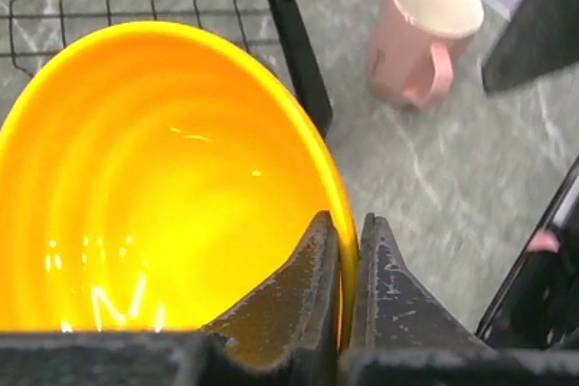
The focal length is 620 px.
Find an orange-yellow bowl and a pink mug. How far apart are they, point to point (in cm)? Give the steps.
Orange-yellow bowl: pixel (162, 173), depth ≈ 18.9 cm
Pink mug: pixel (412, 62), depth ≈ 51.4 cm
Offset across the image ≈ 12.3 cm
Depth offset = 51.4 − 18.9 = 32.5 cm
Total distance = √(offset across the image² + depth offset²) = √(12.3² + 32.5²) = 34.7 cm
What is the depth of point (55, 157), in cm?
18.3
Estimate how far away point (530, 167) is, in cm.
59.2
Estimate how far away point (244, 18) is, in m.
0.58
